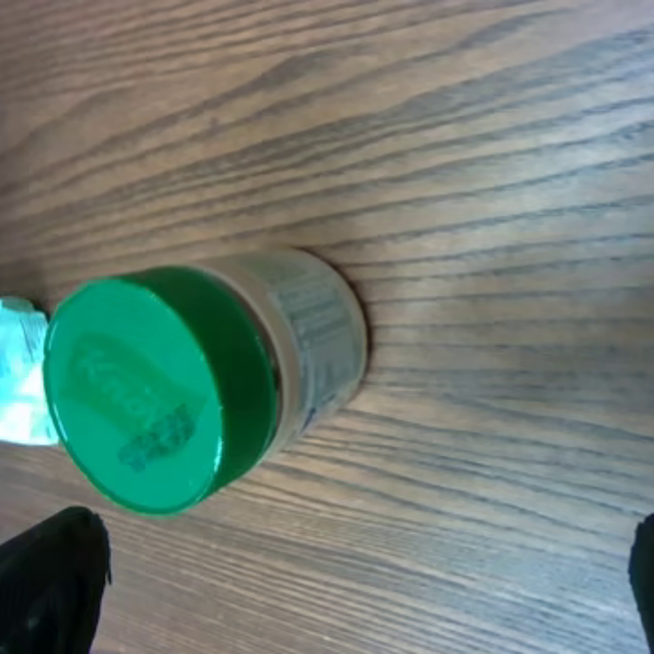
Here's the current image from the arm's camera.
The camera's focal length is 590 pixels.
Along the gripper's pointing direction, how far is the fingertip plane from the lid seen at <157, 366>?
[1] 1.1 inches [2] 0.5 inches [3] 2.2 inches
[3] 2.2 inches
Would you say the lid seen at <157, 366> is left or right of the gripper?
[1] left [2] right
[1] left
